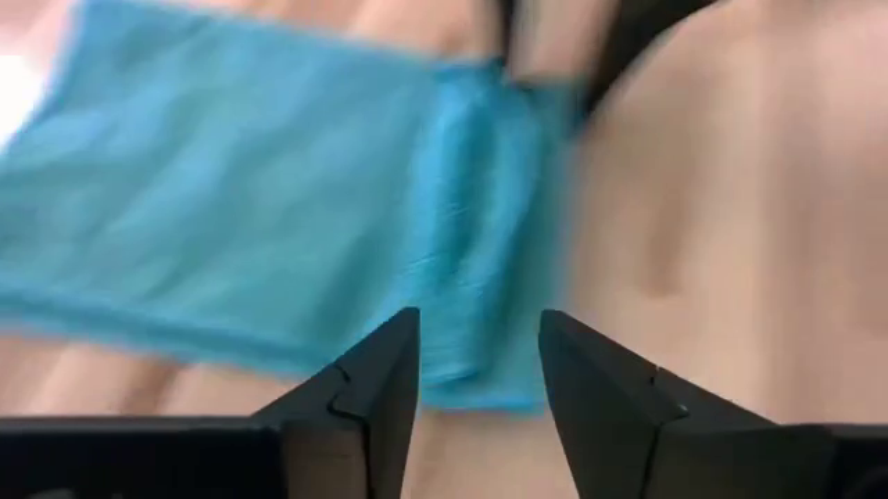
State the gripper-frame displacement from the fingertips to the teal towel at pixel [275, 182]. A rough figure will do. -> 8 cm left / 2 cm up / 8 cm forward
